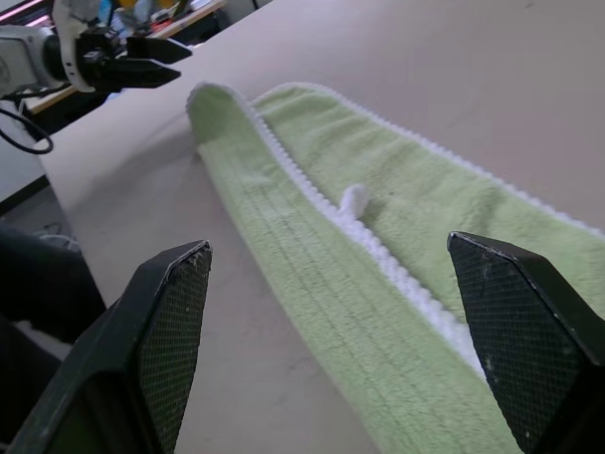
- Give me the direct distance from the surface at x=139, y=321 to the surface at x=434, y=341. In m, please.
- ~0.150 metres.
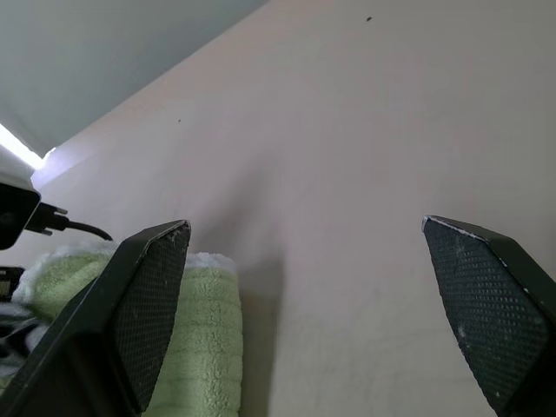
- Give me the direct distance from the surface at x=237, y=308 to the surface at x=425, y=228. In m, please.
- ~0.117 metres.
